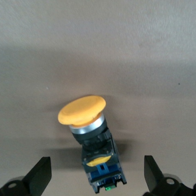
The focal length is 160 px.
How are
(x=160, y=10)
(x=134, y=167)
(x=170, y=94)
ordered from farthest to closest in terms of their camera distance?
(x=134, y=167) → (x=170, y=94) → (x=160, y=10)

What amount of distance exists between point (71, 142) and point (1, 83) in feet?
0.26

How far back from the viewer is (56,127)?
0.15 meters

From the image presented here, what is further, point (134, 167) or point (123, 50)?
point (134, 167)

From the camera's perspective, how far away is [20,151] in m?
0.15

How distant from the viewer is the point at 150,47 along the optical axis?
0.13 meters

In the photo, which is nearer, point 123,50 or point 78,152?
point 123,50

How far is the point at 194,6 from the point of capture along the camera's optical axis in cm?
12.3

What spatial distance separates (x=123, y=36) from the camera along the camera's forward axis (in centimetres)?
12.8

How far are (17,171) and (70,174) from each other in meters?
0.05

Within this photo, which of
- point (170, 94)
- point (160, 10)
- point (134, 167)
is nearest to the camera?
point (160, 10)

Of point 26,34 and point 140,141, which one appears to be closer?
point 26,34

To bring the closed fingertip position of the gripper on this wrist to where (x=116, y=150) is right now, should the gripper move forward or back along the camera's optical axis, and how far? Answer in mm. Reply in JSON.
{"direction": "back", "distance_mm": 25}

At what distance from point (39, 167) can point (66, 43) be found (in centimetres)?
10.3

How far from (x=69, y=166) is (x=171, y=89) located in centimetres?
12.8

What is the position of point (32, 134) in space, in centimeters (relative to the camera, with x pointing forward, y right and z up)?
(15.0, -6.1, -3.4)

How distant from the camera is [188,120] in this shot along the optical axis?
155mm

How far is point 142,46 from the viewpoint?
0.13 metres

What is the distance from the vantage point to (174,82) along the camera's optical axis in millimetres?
142

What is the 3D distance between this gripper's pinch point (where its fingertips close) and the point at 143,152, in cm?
4.8

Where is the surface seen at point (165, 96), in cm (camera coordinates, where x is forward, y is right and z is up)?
(14.6, 6.4, 0.1)

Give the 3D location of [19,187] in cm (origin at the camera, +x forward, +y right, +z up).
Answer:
(10.4, -5.1, -5.7)

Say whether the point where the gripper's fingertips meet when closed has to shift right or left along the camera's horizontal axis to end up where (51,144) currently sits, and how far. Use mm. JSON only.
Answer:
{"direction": "left", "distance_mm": 45}

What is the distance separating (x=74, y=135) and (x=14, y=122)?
59mm

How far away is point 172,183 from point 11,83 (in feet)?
0.46

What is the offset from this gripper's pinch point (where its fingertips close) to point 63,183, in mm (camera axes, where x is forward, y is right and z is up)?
(6, -38, -27)

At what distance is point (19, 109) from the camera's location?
142 millimetres
